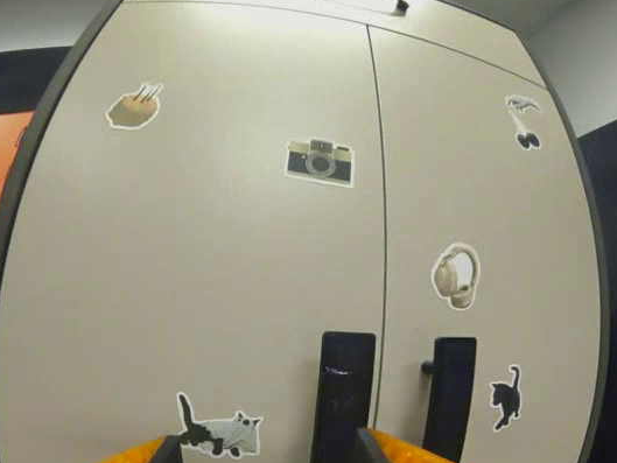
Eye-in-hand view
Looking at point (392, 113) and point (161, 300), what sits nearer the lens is point (161, 300).
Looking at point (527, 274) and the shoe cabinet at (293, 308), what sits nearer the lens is the shoe cabinet at (293, 308).
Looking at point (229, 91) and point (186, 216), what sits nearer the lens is point (186, 216).
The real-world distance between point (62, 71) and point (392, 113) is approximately 29.4 centimetres.
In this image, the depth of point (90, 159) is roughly 23.4 centimetres.
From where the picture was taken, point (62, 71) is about 25.1 centimetres away.
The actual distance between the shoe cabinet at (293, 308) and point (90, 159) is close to 18.9 centimetres.
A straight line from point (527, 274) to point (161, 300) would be 29.6 centimetres long.
